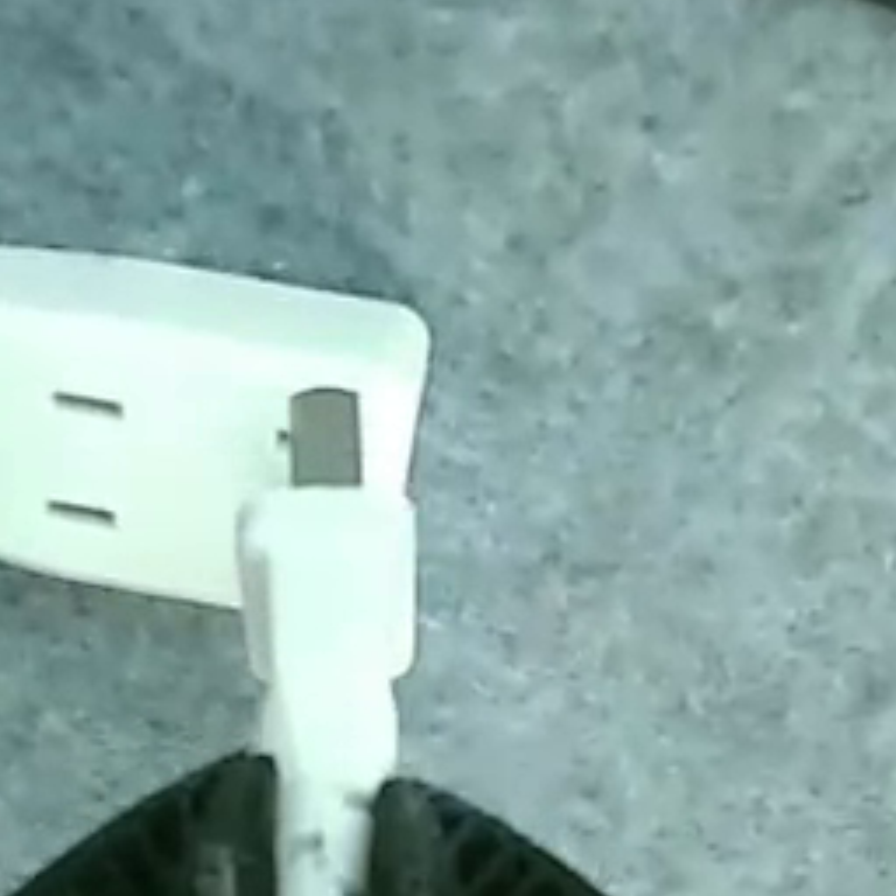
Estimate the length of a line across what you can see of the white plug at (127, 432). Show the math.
Actual size ~ 3.2 cm
Opposite edges: (102, 582), (157, 265)
Size in the image = sqrt((157 - 102)**2 + (582 - 265)**2) = 322 px
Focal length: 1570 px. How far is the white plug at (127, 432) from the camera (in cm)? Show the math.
Depth = focal length * actual size / size in the image = 1570 * 3.2 / 322 = 15.6 cm
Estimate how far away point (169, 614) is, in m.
0.181
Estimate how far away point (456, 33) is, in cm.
15.0
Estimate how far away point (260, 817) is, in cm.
12.0
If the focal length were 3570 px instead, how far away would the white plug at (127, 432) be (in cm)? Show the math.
Depth = focal length * actual size / size in the image = 3570 * 3.2 / 322 = 35.5 cm
